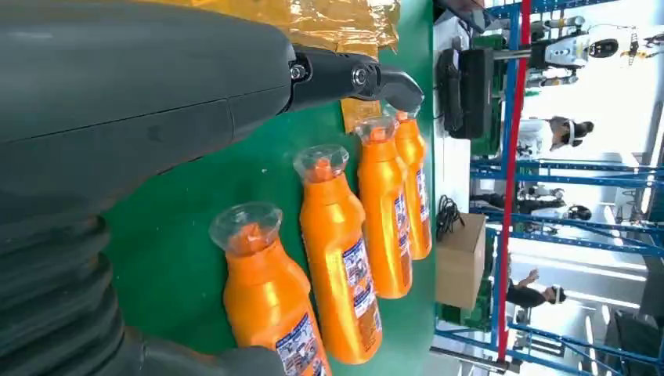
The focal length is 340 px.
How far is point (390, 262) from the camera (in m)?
0.515
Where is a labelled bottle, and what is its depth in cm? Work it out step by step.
Position in the image: (286, 315)
Opposite edges: (224, 304), (308, 284)
Size in pixels = sqrt((308 - 224)^2 + (304 - 284)^2) = 86 px
Physical size ≈ 7.7 cm
Depth = focal length * physical size / size in pixels = 340 * 7.7 / 86 = 30.4 cm
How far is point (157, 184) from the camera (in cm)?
24.6
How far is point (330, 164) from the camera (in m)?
0.352
